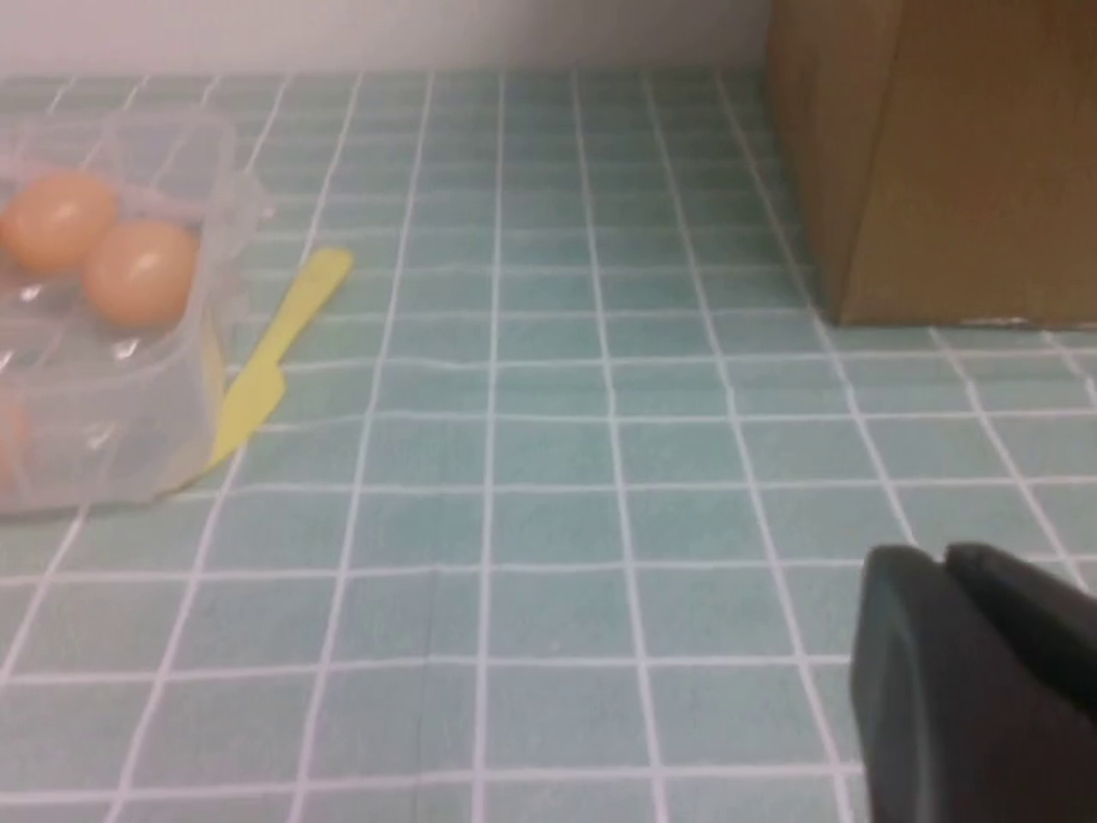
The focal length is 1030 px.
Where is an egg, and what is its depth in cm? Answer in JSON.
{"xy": [139, 273], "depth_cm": 43.0}
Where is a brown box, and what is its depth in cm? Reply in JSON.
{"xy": [938, 119], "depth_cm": 38.6}
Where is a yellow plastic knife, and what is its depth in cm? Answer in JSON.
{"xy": [257, 390], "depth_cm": 41.5}
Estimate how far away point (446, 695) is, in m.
0.30
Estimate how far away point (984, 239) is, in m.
0.42
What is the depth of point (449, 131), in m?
0.63
